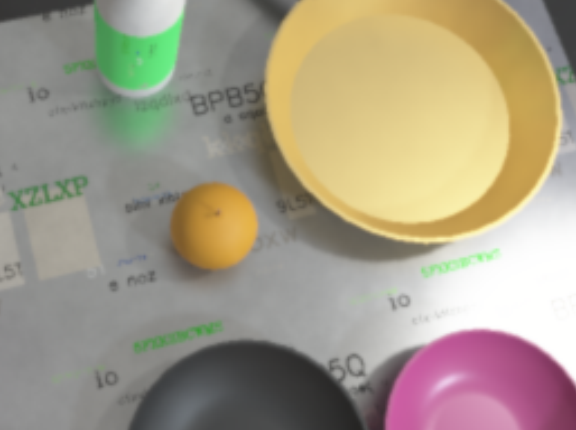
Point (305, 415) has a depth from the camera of 76.4 cm.
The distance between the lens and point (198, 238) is 74.0 cm.
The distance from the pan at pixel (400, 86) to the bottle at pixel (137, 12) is 26.1 cm.
